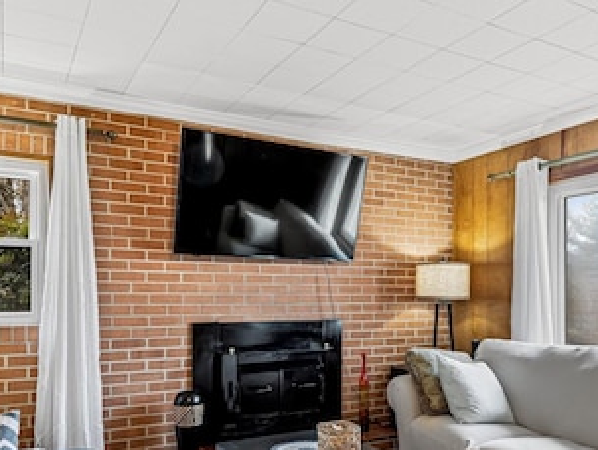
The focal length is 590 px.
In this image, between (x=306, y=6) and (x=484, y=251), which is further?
(x=484, y=251)

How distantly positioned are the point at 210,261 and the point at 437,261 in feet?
6.28

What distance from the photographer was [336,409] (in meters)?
4.20

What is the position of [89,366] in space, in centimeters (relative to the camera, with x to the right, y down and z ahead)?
(-117, 82, 344)

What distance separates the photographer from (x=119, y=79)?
3.56 meters

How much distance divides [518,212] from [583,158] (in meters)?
0.57

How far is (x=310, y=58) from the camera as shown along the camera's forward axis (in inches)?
125

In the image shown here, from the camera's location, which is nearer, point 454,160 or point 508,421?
point 508,421

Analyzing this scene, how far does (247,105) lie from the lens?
12.9ft

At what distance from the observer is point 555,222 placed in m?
4.03

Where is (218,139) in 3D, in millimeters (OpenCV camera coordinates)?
(-487, -515, 3967)

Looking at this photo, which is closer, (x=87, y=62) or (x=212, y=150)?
(x=87, y=62)

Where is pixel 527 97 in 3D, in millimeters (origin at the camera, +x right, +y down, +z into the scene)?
(1388, -752, 3581)

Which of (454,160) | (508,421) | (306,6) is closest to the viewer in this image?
(306,6)

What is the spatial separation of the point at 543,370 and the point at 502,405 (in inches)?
12.5

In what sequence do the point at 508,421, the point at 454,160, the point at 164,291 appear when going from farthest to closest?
1. the point at 454,160
2. the point at 164,291
3. the point at 508,421

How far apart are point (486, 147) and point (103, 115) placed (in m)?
2.70

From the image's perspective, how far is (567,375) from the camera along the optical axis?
3.04 m

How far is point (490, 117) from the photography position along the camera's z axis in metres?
3.98

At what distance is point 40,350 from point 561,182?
11.3 feet

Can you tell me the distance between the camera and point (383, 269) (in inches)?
181

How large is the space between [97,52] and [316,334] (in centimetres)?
219

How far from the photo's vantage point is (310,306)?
14.0 feet
